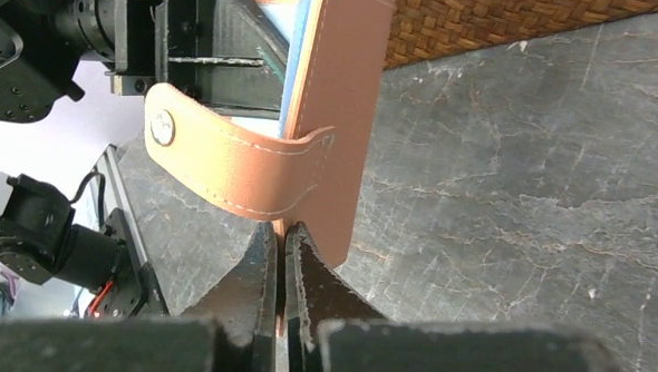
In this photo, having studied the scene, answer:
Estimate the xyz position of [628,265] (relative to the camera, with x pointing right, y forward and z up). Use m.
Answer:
(0.128, 0.218, -0.034)

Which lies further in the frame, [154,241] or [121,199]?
[121,199]

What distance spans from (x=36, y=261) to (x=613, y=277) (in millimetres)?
471

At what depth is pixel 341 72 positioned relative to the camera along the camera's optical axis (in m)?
0.126

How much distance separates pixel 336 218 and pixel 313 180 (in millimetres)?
19

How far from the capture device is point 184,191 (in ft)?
1.718

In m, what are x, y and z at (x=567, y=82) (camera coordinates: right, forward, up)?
(0.131, 0.276, 0.057)

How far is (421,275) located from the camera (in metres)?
0.282

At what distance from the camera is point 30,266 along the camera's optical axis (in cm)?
45.3

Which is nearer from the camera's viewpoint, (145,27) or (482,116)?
(145,27)

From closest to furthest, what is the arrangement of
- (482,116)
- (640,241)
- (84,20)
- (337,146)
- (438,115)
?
(337,146) → (640,241) → (84,20) → (482,116) → (438,115)

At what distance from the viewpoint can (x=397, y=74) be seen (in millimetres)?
375

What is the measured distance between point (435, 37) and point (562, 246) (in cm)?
16.4

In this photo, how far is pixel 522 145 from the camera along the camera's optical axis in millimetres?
277

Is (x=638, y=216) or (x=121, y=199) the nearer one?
(x=638, y=216)

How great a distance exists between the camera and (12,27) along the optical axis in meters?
0.261

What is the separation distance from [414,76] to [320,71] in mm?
253

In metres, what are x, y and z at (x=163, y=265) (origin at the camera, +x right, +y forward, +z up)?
(-0.171, 0.484, -0.082)

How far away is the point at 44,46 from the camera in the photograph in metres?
0.275

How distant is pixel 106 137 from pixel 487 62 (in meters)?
0.660

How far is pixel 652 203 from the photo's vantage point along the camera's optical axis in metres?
0.222

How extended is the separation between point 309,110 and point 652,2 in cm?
22.5

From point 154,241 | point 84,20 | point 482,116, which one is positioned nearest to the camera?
point 84,20
